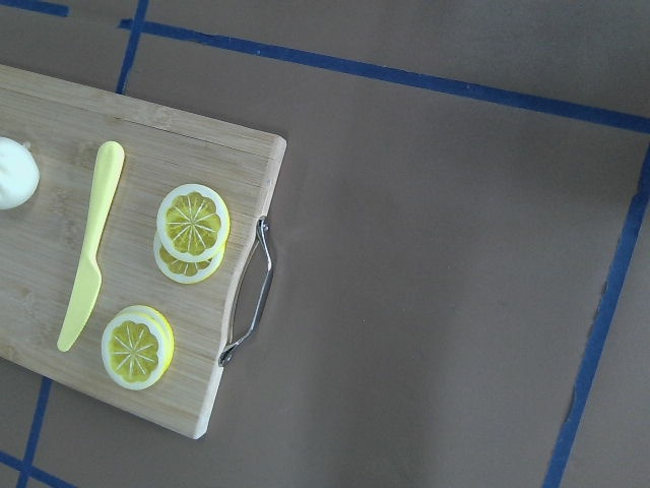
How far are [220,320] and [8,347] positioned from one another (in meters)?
0.198

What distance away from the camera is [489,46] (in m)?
0.328

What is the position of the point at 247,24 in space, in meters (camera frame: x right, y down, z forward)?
(-0.062, -0.171, 0.370)

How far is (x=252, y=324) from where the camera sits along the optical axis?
0.360 meters

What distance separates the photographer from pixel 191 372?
0.360 meters

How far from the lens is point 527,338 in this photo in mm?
321

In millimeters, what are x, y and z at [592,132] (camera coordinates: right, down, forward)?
(178, -73, 313)

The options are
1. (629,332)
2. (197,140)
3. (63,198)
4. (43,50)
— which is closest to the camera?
(629,332)

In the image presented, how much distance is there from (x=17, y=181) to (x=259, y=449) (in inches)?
11.19

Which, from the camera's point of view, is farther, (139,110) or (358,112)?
(139,110)

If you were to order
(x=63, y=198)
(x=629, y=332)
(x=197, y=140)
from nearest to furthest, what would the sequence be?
(x=629, y=332) < (x=197, y=140) < (x=63, y=198)

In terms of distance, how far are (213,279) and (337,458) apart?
0.533 ft

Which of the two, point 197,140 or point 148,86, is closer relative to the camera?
point 197,140

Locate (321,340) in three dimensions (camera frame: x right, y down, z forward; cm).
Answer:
(-0.4, 7.3, 35.3)

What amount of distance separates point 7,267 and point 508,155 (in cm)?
41.2

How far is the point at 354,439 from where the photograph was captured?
34.7 centimetres

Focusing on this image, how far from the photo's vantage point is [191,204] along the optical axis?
1.158 feet

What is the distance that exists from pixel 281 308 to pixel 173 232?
0.100m

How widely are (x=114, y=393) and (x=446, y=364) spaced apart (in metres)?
0.260

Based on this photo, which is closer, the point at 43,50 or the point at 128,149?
the point at 128,149

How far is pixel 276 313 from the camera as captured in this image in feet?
1.186

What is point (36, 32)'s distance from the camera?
41.5cm

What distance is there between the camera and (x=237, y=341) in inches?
14.11
